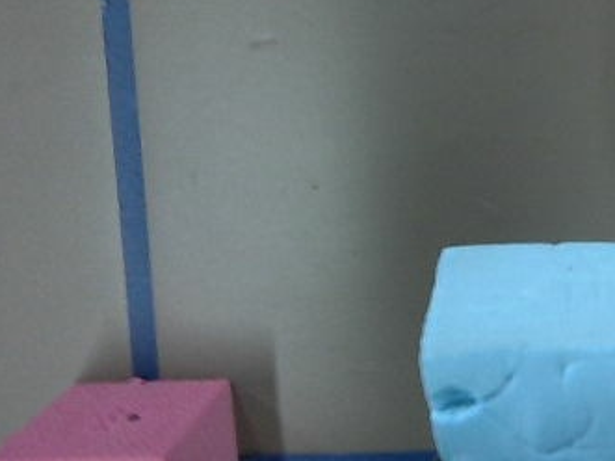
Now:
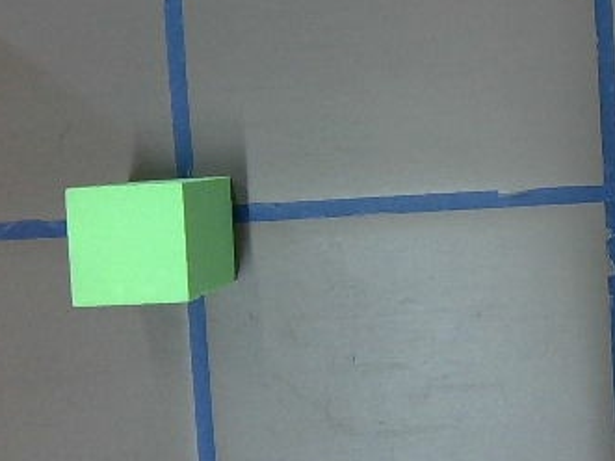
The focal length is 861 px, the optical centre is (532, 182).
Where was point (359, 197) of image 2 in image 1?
out of view
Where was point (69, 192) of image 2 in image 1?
out of view
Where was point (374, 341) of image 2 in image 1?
out of view
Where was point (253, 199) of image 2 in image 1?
out of view
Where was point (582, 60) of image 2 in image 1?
out of view
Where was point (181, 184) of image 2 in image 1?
out of view
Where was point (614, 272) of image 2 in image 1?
out of view
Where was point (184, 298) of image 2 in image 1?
out of view
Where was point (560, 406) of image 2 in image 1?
[32, 174]
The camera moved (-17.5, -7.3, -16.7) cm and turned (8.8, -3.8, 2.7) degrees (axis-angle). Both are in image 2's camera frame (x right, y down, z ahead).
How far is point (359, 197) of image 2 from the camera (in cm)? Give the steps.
In image 1: out of view, so can't triangulate
Depth by eye ≈ 48.6 cm
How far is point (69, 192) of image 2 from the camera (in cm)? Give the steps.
In image 1: out of view, so can't triangulate
Depth by eye ≈ 43.1 cm
